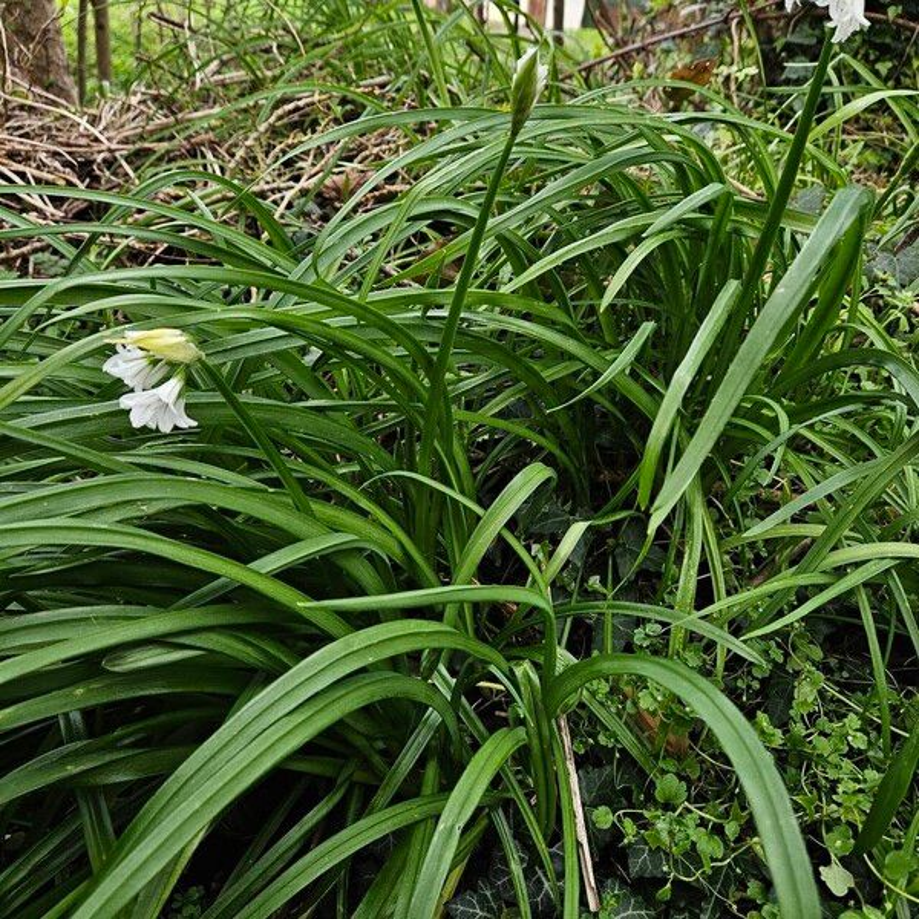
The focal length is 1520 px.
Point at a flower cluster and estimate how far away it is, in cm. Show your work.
Pixel: (150, 376)
Edges: (146, 331), (163, 432)
Span in the image = sqrt((163 - 146)**2 + (432 - 331)**2) = 102 px
Real span ~ 3.9 cm
Depth = focal length * real span / span in the image = 1520 * 3.9 / 102 = 58.1 cm
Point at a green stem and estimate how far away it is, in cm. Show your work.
Pixel: (452, 322)
Edges: (418, 469), (513, 132)
Span in the image = sqrt((513 - 418)**2 + (469 - 132)**2) = 350 px
Real span ~ 14.1 cm
Depth = focal length * real span / span in the image = 1520 * 14.1 / 350 = 61.2 cm
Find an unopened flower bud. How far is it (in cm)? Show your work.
Pixel: (526, 88)
Edges: (515, 132), (536, 48)
Span in the image = sqrt((536 - 515)**2 + (132 - 48)**2) = 87 px
Real span ~ 3.1 cm
Depth = focal length * real span / span in the image = 1520 * 3.1 / 87 = 54.2 cm
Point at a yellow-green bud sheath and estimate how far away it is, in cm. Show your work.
Pixel: (161, 345)
Edges: (109, 339), (201, 353)
Span in the image = sqrt((201 - 109)**2 + (353 - 339)**2) = 93 px
Real span ~ 3.4 cm
Depth = focal length * real span / span in the image = 1520 * 3.4 / 93 = 55.6 cm
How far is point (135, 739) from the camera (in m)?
0.613
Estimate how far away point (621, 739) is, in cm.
65.2
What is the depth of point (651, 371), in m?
0.806
